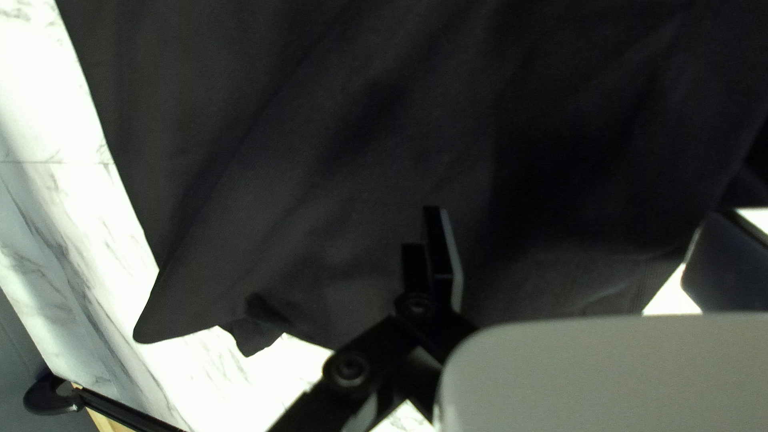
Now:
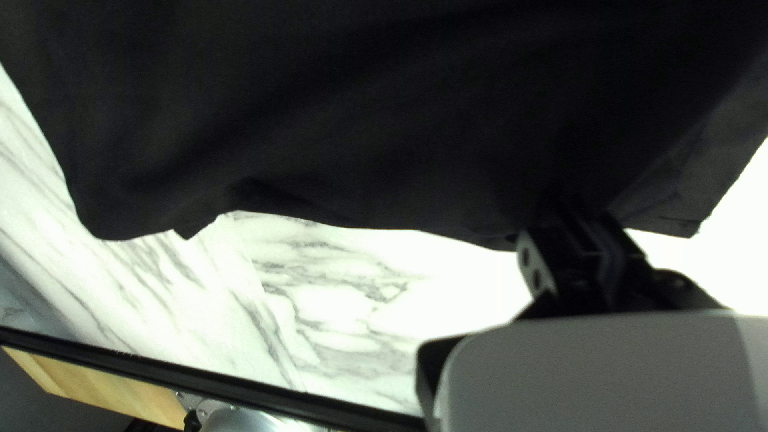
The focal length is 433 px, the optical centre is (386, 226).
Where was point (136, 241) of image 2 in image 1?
[210, 346]
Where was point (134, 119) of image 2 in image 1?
[225, 273]
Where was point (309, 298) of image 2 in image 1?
hidden
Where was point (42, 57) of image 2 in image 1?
[168, 220]
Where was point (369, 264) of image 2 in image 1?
hidden
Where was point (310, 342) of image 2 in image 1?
out of view
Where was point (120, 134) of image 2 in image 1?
[213, 280]
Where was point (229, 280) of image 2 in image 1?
[278, 388]
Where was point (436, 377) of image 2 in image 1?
on the gripper
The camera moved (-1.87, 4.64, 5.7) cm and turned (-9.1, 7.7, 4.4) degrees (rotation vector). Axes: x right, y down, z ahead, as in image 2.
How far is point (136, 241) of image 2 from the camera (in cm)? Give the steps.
Same point in image 1: (210, 346)
Lens distortion: small
With the camera's turn undone = (210, 346) rotated by (9.1, -7.7, -4.4) degrees = (153, 295)
Shift in y = 295 - 241 = 54 px
Pixels from centre = 295 - 226 = 69 px
Depth = (focal length · move down - pixels from centre · move ahead) / shift = (433 · 4.64 - 69 · 5.7) / 54 = (2009.12 - 393.3) / 54 = 1615.82 / 54 = 29.9 cm
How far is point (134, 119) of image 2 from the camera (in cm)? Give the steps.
Same point in image 1: (225, 273)
Lens distortion: small
With the camera's turn undone = (225, 273) rotated by (9.1, -7.7, -4.4) degrees = (158, 220)
Shift in y = 220 - 119 = 101 px
Pixels from centre = 220 - 226 = -6 px
Depth = (focal length · move down - pixels from centre · move ahead) / shift = (433 · 4.64 - (-6) · 5.7) / 101 = (2009.12 - (-34.2)) / 101 = 2043.32 / 101 = 20.2 cm
